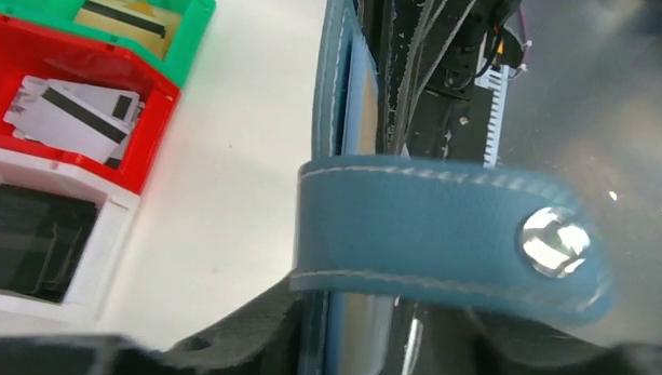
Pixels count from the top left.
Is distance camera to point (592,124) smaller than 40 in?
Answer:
Yes
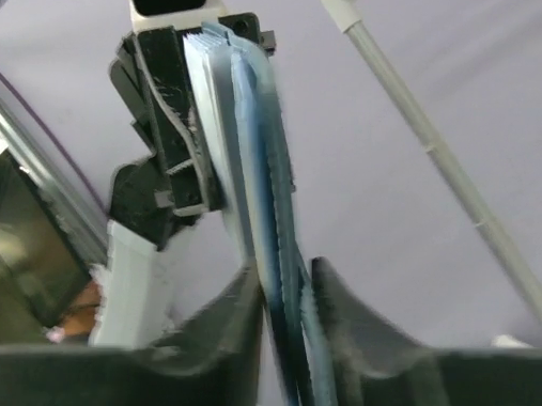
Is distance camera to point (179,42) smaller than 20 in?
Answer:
Yes
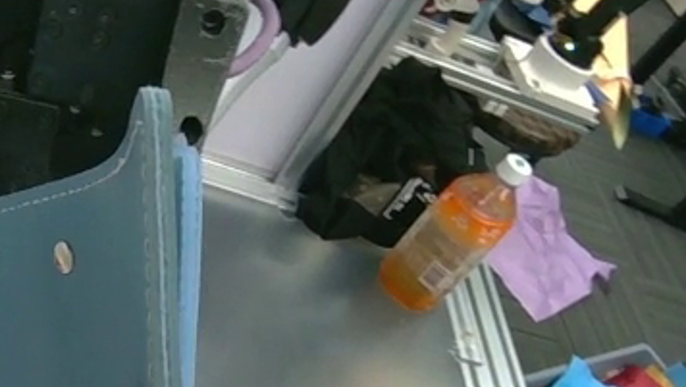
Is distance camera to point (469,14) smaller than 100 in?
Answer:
Yes
